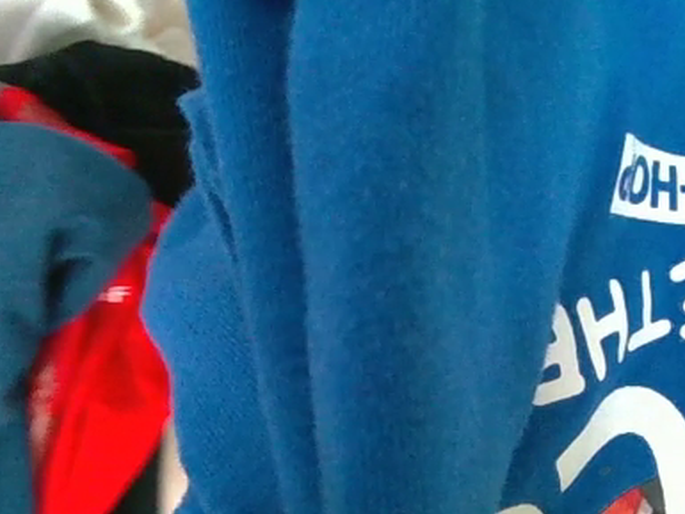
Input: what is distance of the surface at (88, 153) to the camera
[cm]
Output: 20.4
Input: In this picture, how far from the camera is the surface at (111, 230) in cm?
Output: 20.1
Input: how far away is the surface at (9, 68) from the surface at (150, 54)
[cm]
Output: 4.7
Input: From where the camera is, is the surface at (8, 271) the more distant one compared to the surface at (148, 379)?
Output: no
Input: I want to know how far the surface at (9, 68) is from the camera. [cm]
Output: 25.2
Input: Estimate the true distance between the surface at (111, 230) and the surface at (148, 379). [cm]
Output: 6.3
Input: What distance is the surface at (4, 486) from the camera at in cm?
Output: 21.9
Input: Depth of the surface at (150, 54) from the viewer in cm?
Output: 26.1
